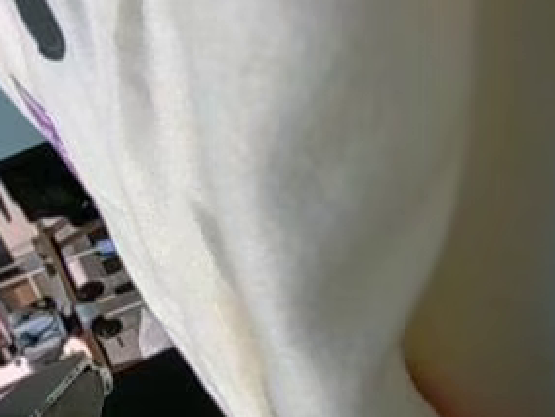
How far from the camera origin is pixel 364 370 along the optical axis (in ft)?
0.205

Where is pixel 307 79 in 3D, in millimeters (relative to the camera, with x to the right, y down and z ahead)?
(2, -9, 59)

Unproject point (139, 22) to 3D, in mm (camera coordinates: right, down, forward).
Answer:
(-13, -17, 78)

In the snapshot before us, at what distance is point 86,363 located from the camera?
0.100 metres

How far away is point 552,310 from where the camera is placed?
0.208ft

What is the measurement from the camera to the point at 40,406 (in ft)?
0.282

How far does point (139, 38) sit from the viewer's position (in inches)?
3.09

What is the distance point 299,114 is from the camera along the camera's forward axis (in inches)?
2.32

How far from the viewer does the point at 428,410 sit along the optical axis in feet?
0.212

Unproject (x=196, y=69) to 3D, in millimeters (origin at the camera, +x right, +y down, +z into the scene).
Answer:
(-6, -11, 65)

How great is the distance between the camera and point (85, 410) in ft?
0.323

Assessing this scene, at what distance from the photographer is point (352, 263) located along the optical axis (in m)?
0.060
